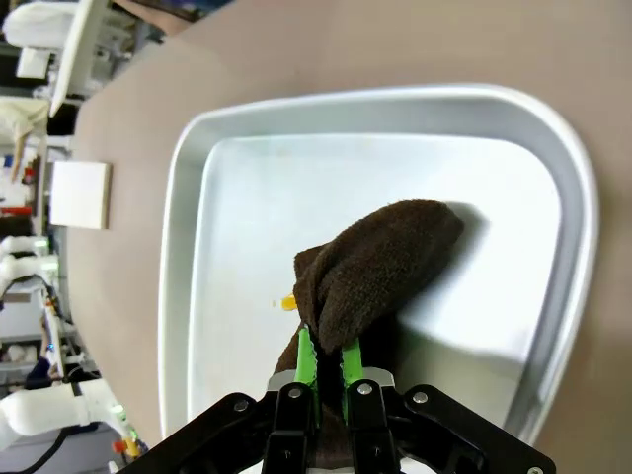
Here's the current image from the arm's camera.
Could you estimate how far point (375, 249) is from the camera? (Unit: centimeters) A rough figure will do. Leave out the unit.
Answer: 13
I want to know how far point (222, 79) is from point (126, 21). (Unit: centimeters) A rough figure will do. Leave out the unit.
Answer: 404
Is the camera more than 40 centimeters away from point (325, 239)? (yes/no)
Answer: No.
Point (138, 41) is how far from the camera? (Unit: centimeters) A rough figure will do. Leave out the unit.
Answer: 305
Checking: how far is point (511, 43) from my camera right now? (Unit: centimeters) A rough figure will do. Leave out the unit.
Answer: 13
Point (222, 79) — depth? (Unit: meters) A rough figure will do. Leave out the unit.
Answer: 0.29
